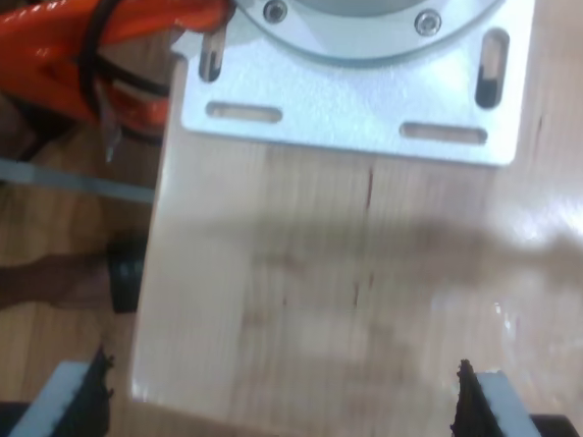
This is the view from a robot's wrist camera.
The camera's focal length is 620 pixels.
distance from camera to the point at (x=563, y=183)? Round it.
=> It's about 0.23 m away.
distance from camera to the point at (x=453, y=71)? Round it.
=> It's about 0.23 m away.
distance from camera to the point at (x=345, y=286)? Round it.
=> It's about 0.24 m away.
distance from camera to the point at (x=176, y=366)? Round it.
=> It's about 0.25 m away.
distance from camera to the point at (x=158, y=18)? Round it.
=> It's about 0.23 m away.
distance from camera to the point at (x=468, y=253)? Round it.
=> It's about 0.23 m away.
